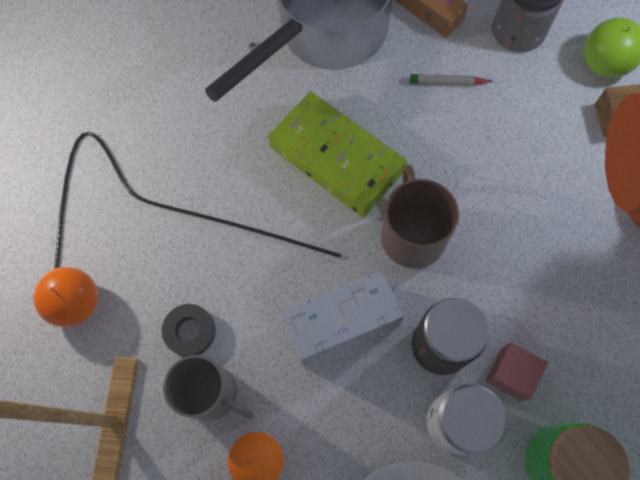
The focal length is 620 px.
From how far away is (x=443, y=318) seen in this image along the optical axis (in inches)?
27.13

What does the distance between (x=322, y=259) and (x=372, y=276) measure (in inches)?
4.07

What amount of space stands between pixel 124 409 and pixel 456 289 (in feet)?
1.485

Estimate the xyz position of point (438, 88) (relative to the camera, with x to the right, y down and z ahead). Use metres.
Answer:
(0.175, -0.224, 0.921)

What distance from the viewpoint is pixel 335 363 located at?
800 millimetres

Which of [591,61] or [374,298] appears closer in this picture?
[374,298]

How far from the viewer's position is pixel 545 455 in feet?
2.214

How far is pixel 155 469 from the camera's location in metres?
0.767

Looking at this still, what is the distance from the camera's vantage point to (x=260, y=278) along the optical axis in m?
0.839

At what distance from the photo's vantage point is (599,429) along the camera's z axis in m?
0.664

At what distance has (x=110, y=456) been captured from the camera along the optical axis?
0.762 metres

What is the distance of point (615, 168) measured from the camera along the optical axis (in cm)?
53.1

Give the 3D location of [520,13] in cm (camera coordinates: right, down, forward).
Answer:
(27.5, -31.1, 85.6)

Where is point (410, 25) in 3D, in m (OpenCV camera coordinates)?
(0.139, -0.330, 0.958)

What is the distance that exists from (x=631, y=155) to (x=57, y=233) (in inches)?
28.24

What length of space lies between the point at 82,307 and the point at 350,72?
0.506m

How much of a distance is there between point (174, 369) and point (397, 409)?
279 mm

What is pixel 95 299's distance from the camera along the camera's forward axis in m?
0.802

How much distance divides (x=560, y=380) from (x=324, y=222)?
14.40 inches
